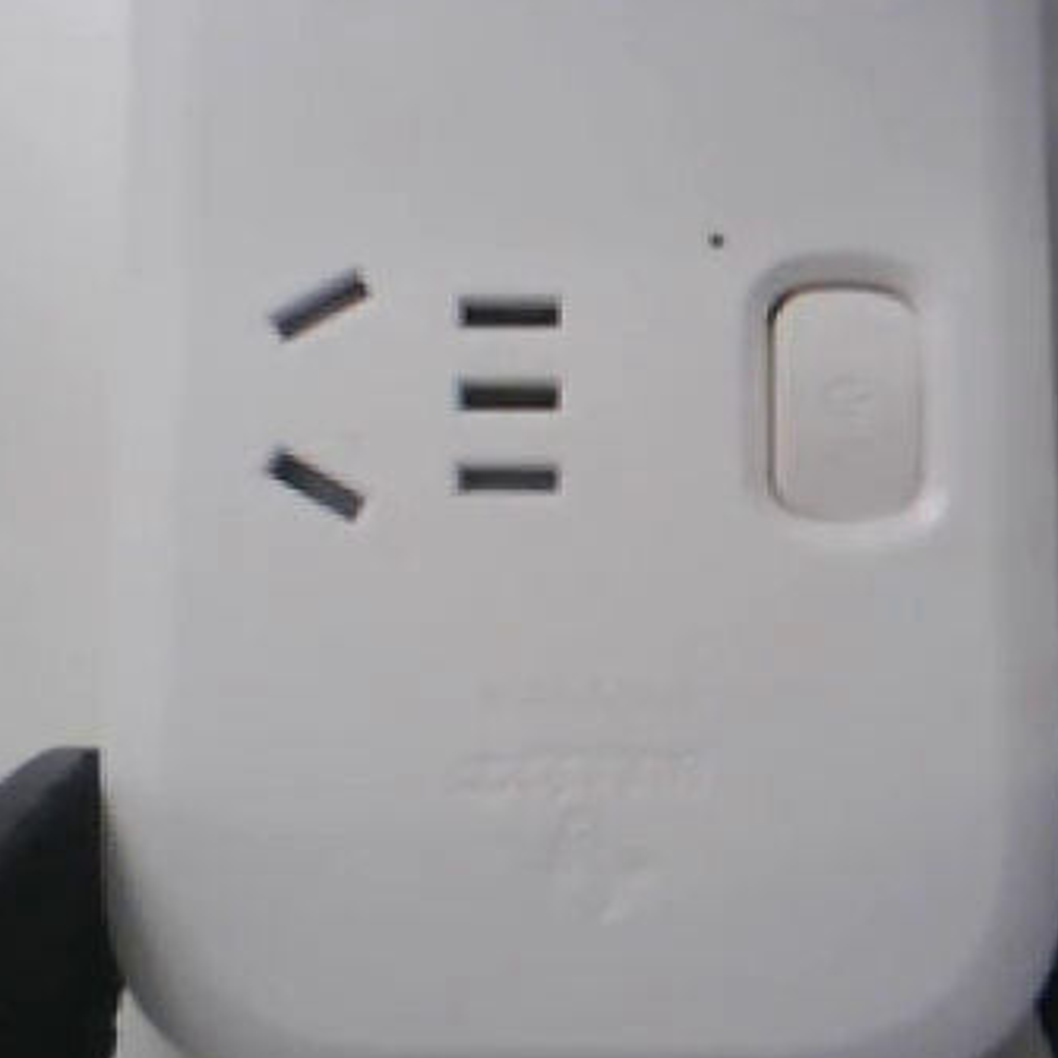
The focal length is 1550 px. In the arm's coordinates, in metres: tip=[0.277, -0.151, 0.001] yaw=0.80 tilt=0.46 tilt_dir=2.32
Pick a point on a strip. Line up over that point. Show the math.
Strip: at (573, 765)
Going straight down, the gripper lands at: (588, 916)
Error right in the picture ≈ -0.002 m
Error up in the picture ≈ 0.012 m
Picture right, in the arm's axes = (cos(yaw), sin(yaw)) = (cos(0.80), sin(0.80)) = (0.697, 0.717)
Picture up, in the arm's axes = (-sin(yaw), cos(yaw)) = (-0.717, 0.697)
Move = error right × picture right + error up × picture up = -0.002 × (0.697, 0.717) + 0.012 × (-0.717, 0.697) = (-0.010, 0.007) m
New position = tip + move = (0.277, -0.151) + (-0.010, 0.007) = (0.267, -0.144) m
Length of the move = √((-0.010)² + 0.007²) = 0.012 m
Lined up before the move (within 0.02 m)? 0.012 < 0.02, so yes
